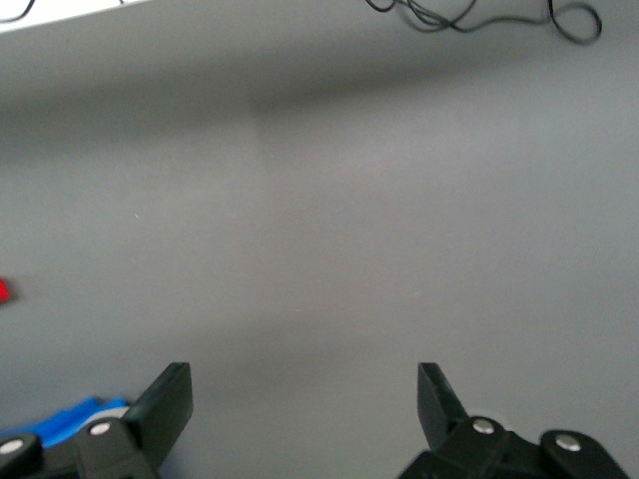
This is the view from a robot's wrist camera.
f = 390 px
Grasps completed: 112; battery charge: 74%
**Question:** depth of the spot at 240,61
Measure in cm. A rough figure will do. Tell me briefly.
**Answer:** Depth: 57 centimetres.

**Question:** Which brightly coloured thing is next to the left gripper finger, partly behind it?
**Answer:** a blue object

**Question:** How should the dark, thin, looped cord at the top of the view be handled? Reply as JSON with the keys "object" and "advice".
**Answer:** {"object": "dark looped cord", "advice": "Lift it gently and avoid pulling it tight or snagging its loops"}

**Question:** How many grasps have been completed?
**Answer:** 112 grasps

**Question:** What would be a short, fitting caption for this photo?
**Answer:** Open gripper over a mostly bare grey surface

